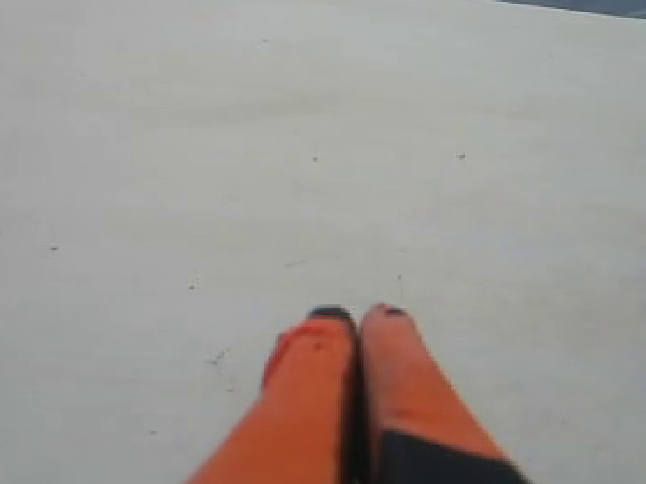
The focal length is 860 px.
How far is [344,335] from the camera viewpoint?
107 millimetres

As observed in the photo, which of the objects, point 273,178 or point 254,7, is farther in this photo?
point 254,7

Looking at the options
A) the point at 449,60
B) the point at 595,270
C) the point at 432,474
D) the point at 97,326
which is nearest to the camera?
the point at 432,474

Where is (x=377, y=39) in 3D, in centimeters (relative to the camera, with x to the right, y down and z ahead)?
(3.7, -13.9, 58.4)

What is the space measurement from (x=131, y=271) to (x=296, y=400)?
30.4 centimetres

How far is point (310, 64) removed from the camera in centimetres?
54.7

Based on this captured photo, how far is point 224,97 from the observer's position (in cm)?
50.4

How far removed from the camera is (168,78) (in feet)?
1.690

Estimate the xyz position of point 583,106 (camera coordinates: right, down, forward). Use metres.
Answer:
(0.166, -0.086, 0.541)

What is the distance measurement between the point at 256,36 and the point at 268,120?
107mm

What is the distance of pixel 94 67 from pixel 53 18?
0.230 ft

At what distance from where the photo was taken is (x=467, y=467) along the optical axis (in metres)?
0.081

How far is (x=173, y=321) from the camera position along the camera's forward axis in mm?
364

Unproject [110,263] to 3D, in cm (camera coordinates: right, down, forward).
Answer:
(-9.3, 0.9, 38.7)

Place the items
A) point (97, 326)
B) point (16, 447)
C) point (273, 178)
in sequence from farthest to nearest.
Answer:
point (273, 178), point (97, 326), point (16, 447)

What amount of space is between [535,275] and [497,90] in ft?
0.578

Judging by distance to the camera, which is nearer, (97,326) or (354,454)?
(354,454)

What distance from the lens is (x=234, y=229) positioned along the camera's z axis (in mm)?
413

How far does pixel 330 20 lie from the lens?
23.64 inches

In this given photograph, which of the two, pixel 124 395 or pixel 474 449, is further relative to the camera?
pixel 124 395

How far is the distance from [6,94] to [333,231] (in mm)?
208

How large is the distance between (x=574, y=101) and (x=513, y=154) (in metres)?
0.086

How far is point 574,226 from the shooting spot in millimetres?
442
